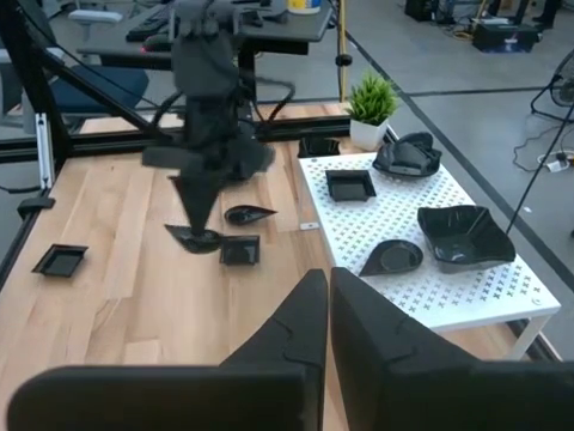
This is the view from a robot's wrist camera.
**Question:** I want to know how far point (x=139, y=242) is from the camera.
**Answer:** Around 65.7 cm.

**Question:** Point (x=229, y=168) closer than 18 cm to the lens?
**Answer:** No

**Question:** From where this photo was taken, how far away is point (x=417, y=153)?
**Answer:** 55.7 cm from the camera.

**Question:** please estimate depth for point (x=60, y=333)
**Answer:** It's 52.6 cm away.

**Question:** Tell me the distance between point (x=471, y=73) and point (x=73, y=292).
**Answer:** Around 389.8 cm.

